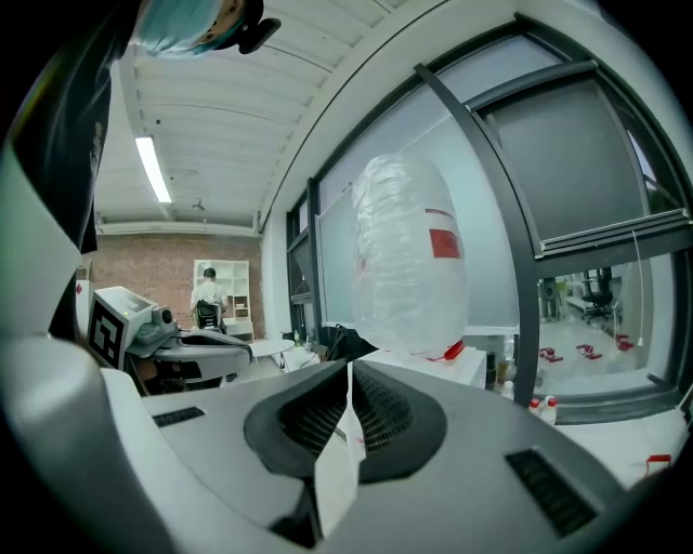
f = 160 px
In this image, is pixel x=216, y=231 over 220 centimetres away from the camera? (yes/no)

yes

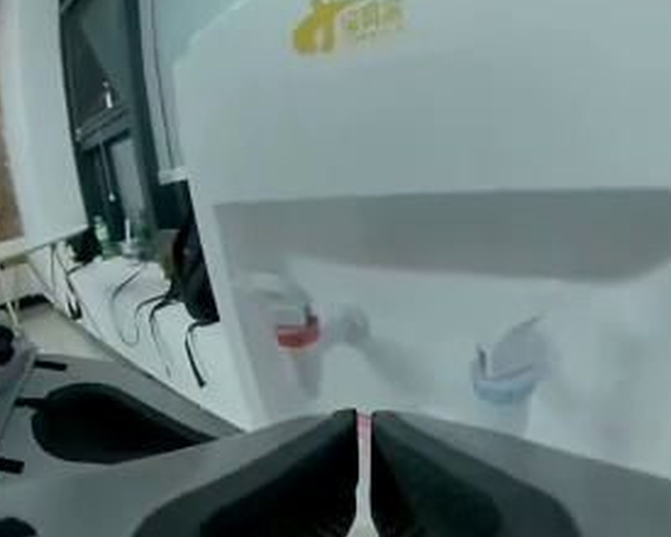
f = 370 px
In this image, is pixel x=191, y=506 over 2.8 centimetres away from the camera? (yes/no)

yes

